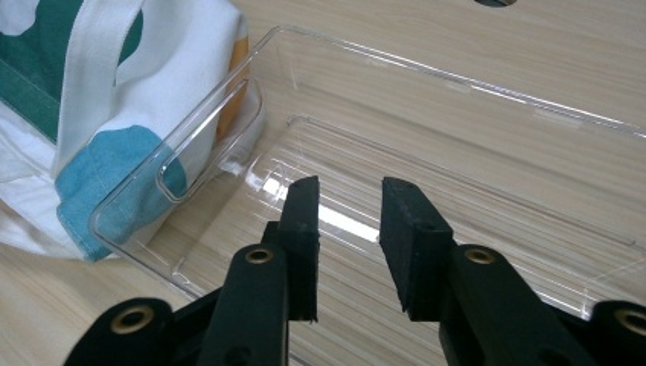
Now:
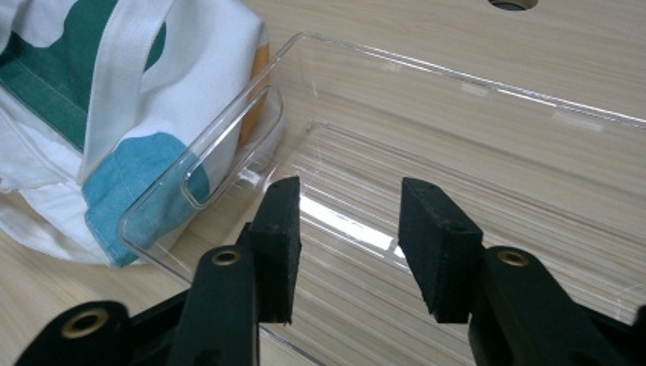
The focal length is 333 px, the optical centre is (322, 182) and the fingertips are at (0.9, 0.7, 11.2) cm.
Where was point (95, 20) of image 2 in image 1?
[67, 9]
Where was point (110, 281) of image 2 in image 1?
[87, 276]
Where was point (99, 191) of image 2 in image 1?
[72, 185]
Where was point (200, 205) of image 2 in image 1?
[177, 198]
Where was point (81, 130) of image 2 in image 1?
[55, 122]
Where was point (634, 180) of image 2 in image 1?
[602, 176]
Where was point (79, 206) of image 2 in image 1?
[53, 200]
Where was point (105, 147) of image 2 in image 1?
[79, 140]
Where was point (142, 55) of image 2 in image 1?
[116, 46]
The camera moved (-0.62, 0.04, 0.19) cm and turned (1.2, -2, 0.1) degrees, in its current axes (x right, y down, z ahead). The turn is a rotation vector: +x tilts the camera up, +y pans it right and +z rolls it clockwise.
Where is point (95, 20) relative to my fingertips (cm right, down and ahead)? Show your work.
Same point in image 1: (67, 9)
Lens distortion: small
Without the rotation = (67, 9) rotated by (-1.2, 2, -0.1) degrees = (87, 22)
Shift in x = 87 - 95 = -8 px, too small to triangulate
Depth by eye ≈ 24.8 cm
Right of the camera ≈ -17.2 cm
Down from the camera ≈ -12.2 cm
From the fingertips = (right, down, depth) - fingertips = (-17.2, -12.2, 24.8) - (0.9, 0.7, 11.2) = (-18.1, -12.9, 13.6) cm
If I closed now, would that point be between the fingertips? no
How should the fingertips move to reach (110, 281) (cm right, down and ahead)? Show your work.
Same point in image 1: (87, 276)
Lens distortion: small
Without the rotation = (87, 276) rotated by (-1.2, 2, -0.1) degrees = (103, 282)
Shift in x = 103 - 110 = -7 px, too small to triangulate
Depth by eye ≈ 20.8 cm
Right of the camera ≈ -13.4 cm
Down from the camera ≈ 6.2 cm
From the fingertips = (right, down, depth) - fingertips = (-13.4, 6.2, 20.8) - (0.9, 0.7, 11.2) = (-14.3, 5.5, 9.6) cm
If I closed now, would that point be between the fingertips? no
